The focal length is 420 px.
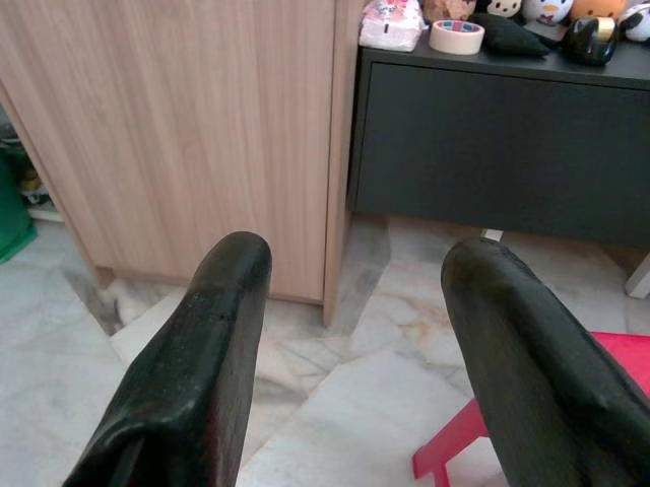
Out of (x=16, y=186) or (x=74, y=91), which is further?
(x=16, y=186)

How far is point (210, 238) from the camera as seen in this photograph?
2.640 feet

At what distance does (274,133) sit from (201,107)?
4.50 inches

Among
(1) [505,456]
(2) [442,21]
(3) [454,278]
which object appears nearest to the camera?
(1) [505,456]

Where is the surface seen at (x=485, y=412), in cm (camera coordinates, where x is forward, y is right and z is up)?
(8.5, 3.2, -3.5)

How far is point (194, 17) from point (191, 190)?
0.952 ft

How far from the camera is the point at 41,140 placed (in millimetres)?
707

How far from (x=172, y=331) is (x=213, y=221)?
734mm

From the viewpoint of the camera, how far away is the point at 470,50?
0.695 meters

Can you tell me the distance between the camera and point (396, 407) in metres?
0.802

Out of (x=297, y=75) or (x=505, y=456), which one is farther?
(x=297, y=75)

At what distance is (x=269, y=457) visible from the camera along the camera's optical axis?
724 millimetres

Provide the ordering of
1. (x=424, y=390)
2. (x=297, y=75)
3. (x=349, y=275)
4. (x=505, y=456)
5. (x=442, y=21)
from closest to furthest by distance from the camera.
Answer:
(x=505, y=456) < (x=297, y=75) < (x=442, y=21) < (x=424, y=390) < (x=349, y=275)

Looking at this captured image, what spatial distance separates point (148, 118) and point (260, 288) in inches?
25.26

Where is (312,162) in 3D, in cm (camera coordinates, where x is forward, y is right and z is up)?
(64.9, -2.5, 12.8)

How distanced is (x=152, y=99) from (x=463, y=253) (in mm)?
637

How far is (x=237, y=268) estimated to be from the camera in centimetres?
8.5

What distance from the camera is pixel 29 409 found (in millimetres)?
772

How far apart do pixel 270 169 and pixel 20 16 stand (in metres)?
0.393

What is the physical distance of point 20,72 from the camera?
0.623 metres

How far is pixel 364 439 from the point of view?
29.70 inches

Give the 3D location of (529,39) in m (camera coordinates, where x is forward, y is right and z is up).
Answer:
(0.710, 0.349, 0.356)

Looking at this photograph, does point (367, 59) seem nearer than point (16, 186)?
Yes
